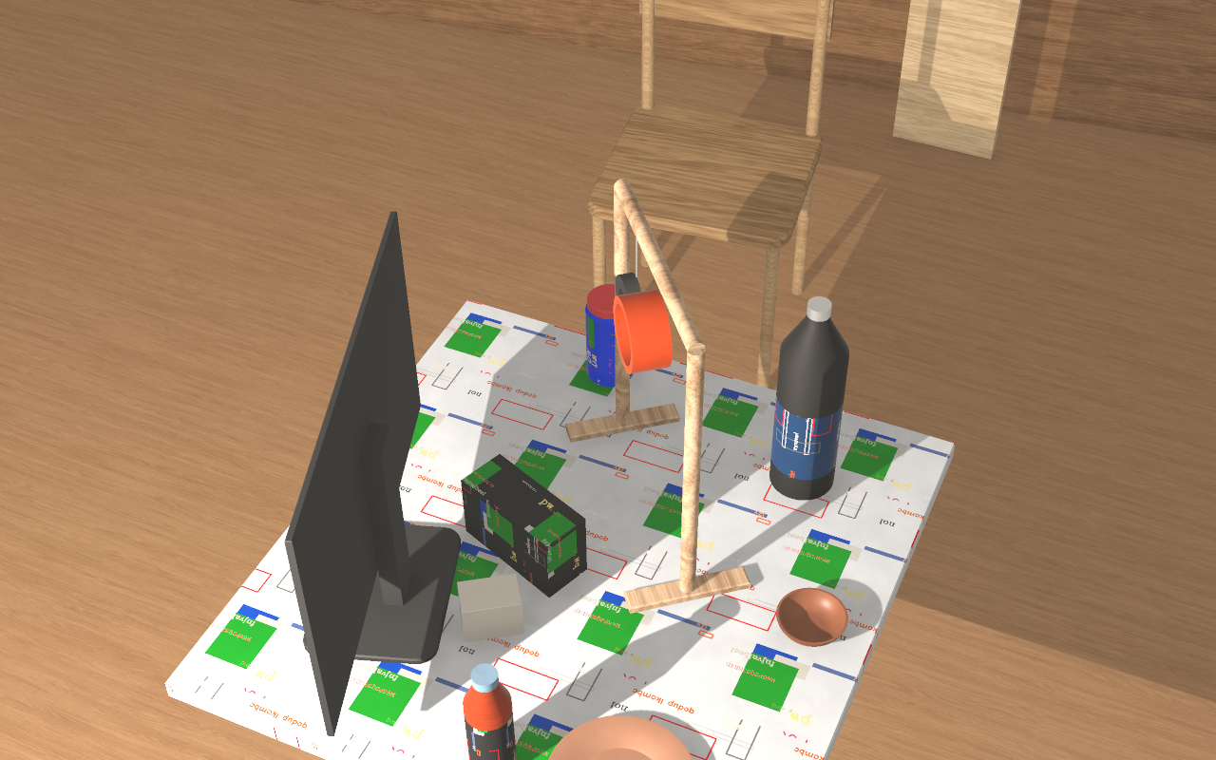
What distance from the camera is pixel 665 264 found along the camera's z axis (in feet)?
6.173

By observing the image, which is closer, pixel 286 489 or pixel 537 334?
pixel 537 334

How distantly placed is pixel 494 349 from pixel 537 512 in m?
0.437

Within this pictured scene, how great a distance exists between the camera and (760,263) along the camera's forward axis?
3998 millimetres

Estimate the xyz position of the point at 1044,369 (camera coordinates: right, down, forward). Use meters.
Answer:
(1.000, -0.025, 3.710)

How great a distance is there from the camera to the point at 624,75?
4.621 meters

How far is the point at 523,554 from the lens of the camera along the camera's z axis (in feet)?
6.754

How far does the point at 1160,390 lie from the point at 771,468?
1784 mm

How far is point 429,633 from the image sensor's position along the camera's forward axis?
6.620ft

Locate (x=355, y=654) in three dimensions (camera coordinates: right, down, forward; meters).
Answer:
(-0.311, 0.338, 1.995)

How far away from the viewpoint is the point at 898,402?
3.635 meters

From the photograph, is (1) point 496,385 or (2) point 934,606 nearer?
(1) point 496,385

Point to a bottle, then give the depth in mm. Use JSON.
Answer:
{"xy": [808, 405], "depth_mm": 2066}

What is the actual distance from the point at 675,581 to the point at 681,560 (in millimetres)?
60

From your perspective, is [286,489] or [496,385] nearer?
[496,385]

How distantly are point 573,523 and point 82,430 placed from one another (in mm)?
1927

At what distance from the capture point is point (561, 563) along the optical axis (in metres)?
2.048

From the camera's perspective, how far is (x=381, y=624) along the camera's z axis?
2.028m

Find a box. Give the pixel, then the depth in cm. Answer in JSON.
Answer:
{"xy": [490, 607], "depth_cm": 198.4}
